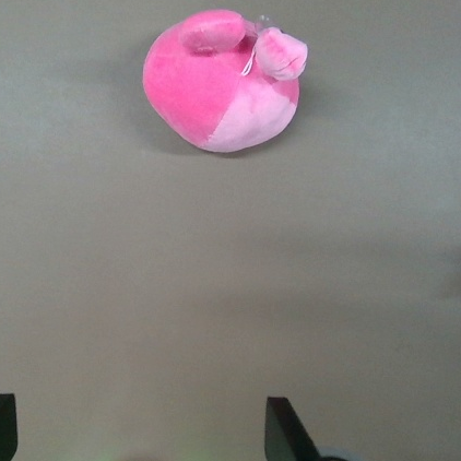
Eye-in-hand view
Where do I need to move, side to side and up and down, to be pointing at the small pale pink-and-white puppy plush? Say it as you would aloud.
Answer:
six centimetres right; twenty-three centimetres up
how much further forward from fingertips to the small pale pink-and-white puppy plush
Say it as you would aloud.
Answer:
twenty-eight centimetres
